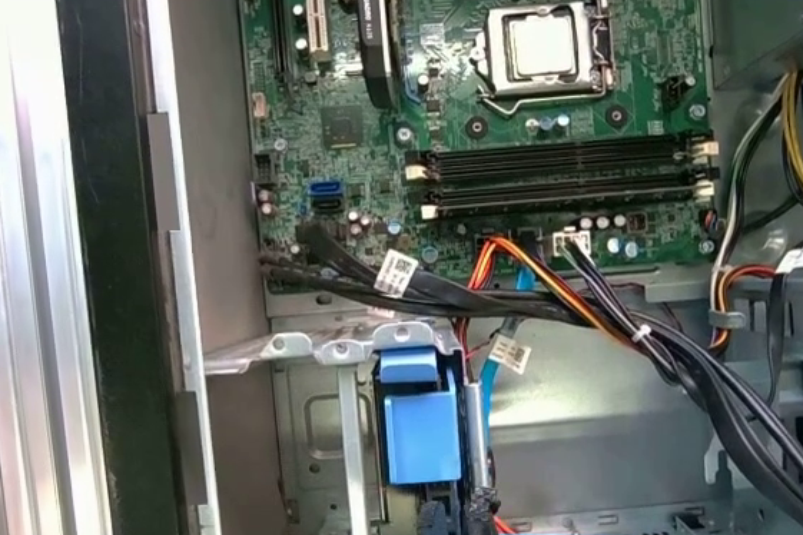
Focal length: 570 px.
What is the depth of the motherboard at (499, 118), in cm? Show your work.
Physical size ~ 24.5 cm
Edges: (251, 118), (707, 118)
Apparent size = 707 - 251 = 456 px
Distance from the camera = focal length * physical size / apparent size = 570 * 24.5 / 456 = 30.6 cm
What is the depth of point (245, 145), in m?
0.29
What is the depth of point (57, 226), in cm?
32.2
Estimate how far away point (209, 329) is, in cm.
22.0
